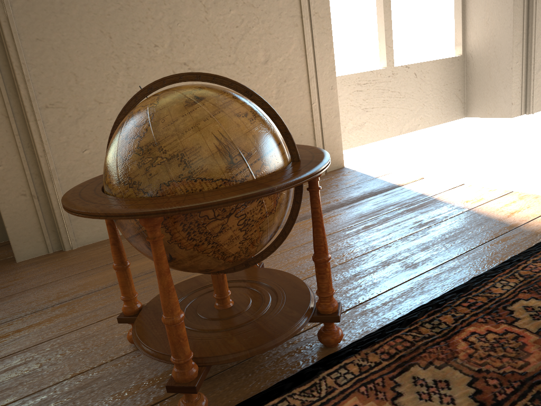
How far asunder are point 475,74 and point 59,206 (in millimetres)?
7446

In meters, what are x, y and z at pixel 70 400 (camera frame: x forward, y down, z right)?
(2.29, 0.92, -0.98)

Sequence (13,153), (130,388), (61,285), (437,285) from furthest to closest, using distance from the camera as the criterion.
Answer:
(13,153), (61,285), (437,285), (130,388)

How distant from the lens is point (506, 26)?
781cm

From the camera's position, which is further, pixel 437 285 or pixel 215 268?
pixel 437 285

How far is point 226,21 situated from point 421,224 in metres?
2.92

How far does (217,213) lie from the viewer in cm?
191

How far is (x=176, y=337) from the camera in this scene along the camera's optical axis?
192cm

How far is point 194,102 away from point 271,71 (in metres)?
3.58

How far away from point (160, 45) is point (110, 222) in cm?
275

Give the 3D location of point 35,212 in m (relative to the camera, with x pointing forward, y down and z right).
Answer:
(4.38, 0.00, -2.20)

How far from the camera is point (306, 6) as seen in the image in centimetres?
544

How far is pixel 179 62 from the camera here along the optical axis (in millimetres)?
4765

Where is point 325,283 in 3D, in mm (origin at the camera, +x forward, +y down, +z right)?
(2310, 351, 272)

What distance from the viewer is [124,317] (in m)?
2.60

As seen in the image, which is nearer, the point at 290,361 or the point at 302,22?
the point at 290,361

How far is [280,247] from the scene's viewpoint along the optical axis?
12.6 feet

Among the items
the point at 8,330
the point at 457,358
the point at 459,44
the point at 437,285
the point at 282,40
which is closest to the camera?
the point at 457,358

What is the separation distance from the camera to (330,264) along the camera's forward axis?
340cm

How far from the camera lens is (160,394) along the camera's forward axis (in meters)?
2.25

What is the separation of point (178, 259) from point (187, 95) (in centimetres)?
71

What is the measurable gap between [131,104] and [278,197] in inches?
33.5
